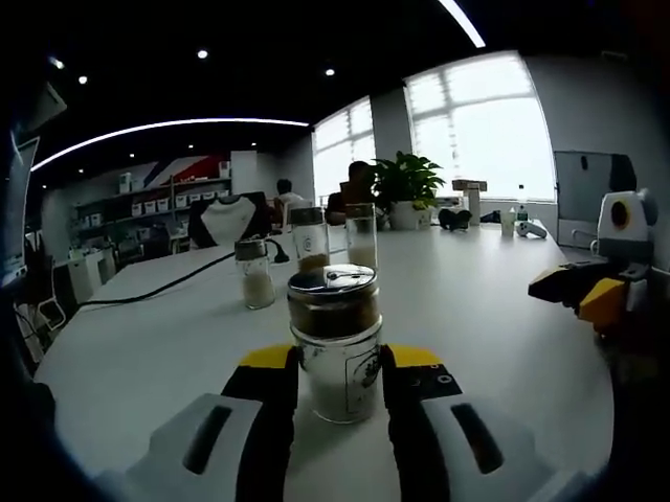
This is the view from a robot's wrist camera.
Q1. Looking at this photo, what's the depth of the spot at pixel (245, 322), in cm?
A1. Estimated at 23.1 centimetres.

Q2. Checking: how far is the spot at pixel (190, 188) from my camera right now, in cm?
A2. I'd estimate 382.7 centimetres.

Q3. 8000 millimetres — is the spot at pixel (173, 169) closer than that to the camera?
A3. Yes.

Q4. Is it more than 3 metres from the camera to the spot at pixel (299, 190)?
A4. Yes.

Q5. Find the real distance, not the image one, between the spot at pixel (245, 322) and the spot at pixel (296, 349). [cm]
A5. About 15.9 centimetres apart.

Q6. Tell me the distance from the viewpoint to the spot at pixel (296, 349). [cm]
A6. About 10.4 centimetres.

